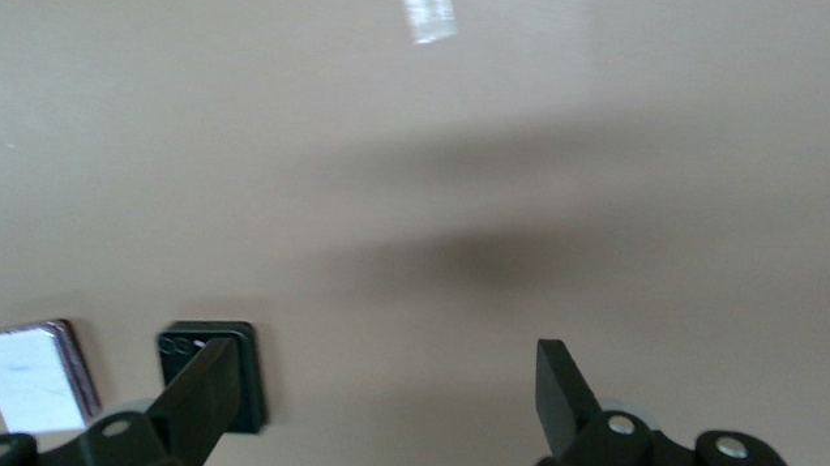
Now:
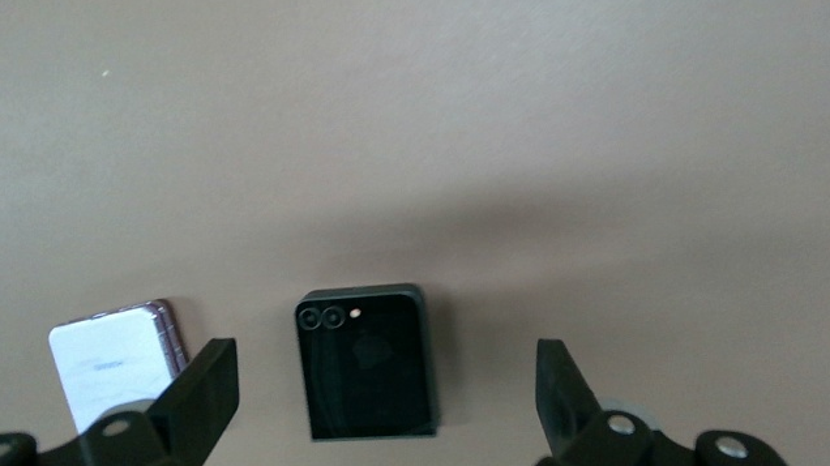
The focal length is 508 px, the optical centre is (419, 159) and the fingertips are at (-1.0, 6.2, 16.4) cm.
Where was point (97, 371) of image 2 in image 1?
[12, 372]
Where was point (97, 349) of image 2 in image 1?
[13, 356]
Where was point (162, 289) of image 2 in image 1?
[62, 312]
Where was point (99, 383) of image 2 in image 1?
[14, 380]
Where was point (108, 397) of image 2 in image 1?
[22, 392]
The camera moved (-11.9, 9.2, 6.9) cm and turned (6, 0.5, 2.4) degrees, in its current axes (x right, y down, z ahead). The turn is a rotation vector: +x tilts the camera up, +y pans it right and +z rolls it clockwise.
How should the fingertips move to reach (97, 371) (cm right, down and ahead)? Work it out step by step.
In image 1: (12, 372)
Lens distortion: small
With the camera's turn undone = (12, 372) rotated by (-6, -0.5, -2.4) degrees = (-7, 458)
Disparity in x = -7 - 97 = -104 px
Pixels from centre = -7 - 419 = -426 px
Depth = (focal length * move right - pixels from centre * move ahead) / disparity = (508 * (-11.9) - (-426) * 6.9) / (-104) = (-6045.2 - (-2939.4)) / (-104) = -3105.8 / (-104) = 29.9 cm
Right of the camera ≈ -19.2 cm
Down from the camera ≈ 12.6 cm
Offset = (right, down, depth) - fingertips = (-19.2, 12.6, 29.9) - (-1.0, 6.2, 16.4) = (-18.2, 6.4, 13.5) cm
Would closing now pinch that exact spot? no
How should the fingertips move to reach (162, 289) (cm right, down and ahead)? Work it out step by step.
In image 1: (62, 312)
Lens distortion: small
With the camera's turn undone = (62, 312) rotated by (-6, -0.5, -2.4) degrees = (49, 389)
Disparity in x = 49 - 162 = -113 px
Pixels from centre = 49 - 419 = -370 px
Depth = (focal length * move right - pixels from centre * move ahead) / disparity = (508 * (-11.9) - (-370) * 6.9) / (-113) = (-6045.2 - (-2553)) / (-113) = -3492.2 / (-113) = 30.9 cm
Right of the camera = (x - centre x) * depth / focal length = (162 - 419) * 30.9 / 508 = -15.6 cm
Down from the camera = (y - centre y) * depth / focal length = (289 - 159) * 30.9 / 508 = 7.9 cm
Offset = (right, down, depth) - fingertips = (-15.6, 7.9, 30.9) - (-1.0, 6.2, 16.4) = (-14.6, 1.7, 14.5) cm
Would closing now pinch that exact spot? no
